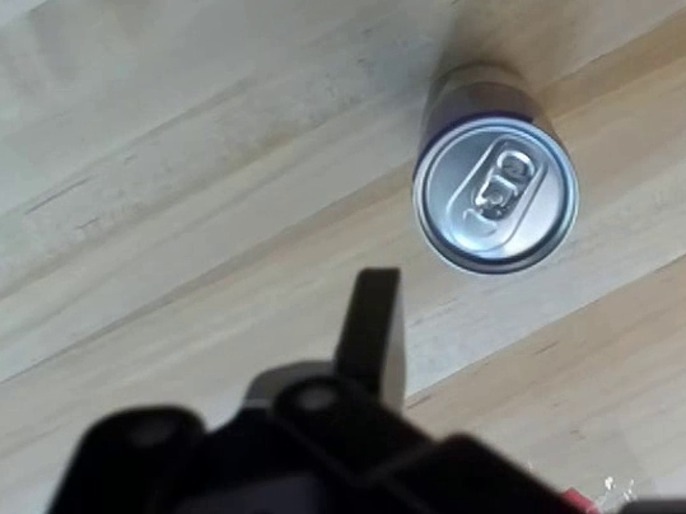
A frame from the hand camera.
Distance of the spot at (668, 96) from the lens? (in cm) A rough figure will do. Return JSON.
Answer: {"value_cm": 39}
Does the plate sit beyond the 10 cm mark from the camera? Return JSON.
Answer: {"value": null}
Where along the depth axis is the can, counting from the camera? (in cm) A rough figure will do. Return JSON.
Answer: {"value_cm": 28}
